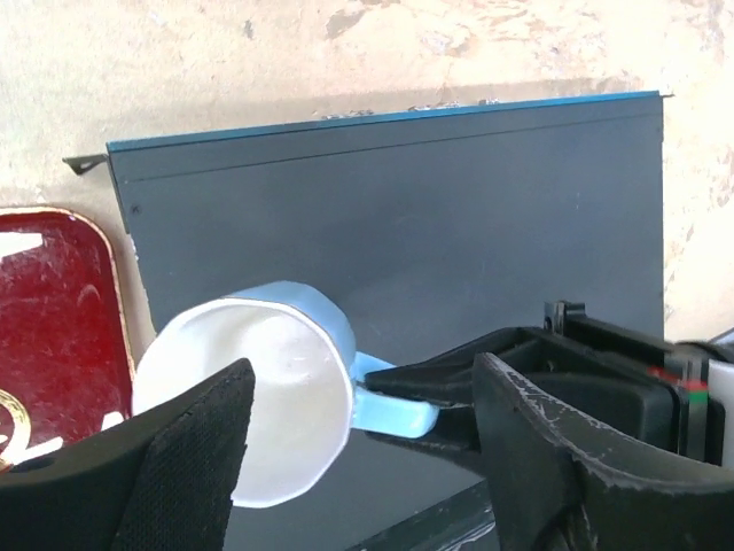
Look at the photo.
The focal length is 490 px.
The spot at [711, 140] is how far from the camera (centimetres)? 53.5 cm.
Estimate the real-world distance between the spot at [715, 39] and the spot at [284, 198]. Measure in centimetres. 52.2 cm.
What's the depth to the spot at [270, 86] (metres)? 0.324 m.
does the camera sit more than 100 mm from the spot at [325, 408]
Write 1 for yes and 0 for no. 1
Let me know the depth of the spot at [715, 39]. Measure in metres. 0.513 m.
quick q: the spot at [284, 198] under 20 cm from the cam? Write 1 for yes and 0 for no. 0
